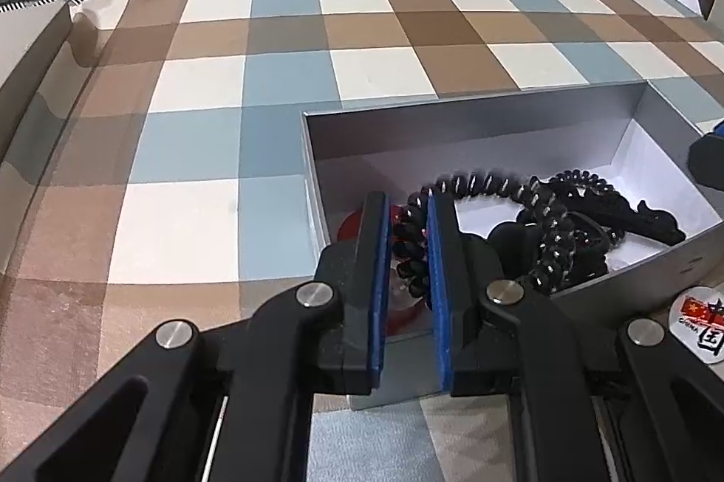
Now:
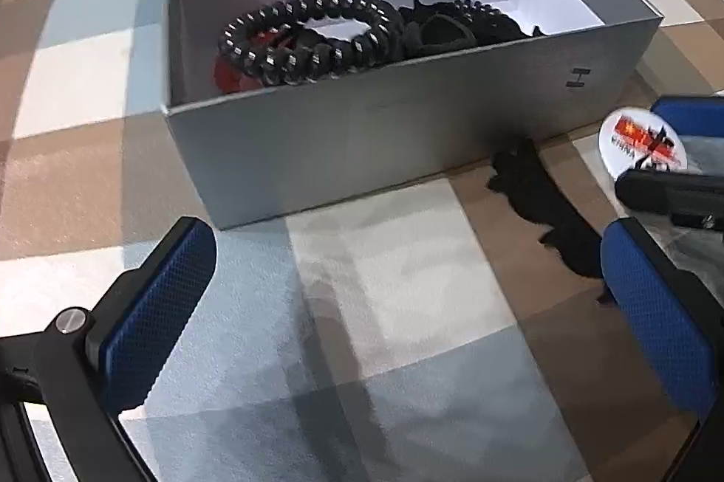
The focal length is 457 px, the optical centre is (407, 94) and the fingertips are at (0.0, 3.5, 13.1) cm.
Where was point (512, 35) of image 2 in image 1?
[624, 215]
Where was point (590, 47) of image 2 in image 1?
[708, 242]
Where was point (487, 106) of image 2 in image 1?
[617, 300]
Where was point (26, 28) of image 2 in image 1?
[113, 155]
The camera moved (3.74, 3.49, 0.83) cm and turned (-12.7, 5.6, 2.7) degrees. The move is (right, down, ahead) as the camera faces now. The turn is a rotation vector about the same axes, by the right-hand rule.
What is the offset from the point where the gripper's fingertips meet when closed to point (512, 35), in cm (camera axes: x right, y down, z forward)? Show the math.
In image 1: (624, 215)
Lens distortion: too large to triangulate
Estimated depth ~ 20.7 cm
Right of the camera ~ 4.9 cm
Down from the camera ~ -2.8 cm
Offset = (right, down, depth) - fingertips = (4.9, -2.8, 20.7) - (0.0, 3.5, 13.1) = (4.9, -6.3, 7.6) cm
Between the fingers? no
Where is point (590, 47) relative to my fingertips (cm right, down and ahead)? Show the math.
In image 1: (708, 242)
Lens distortion: too large to triangulate
Estimated depth ~ 15.7 cm
Right of the camera ~ 6.7 cm
Down from the camera ~ -1.7 cm
Offset = (right, down, depth) - fingertips = (6.7, -1.7, 15.7) - (0.0, 3.5, 13.1) = (6.7, -5.2, 2.6) cm
Between the fingers? no
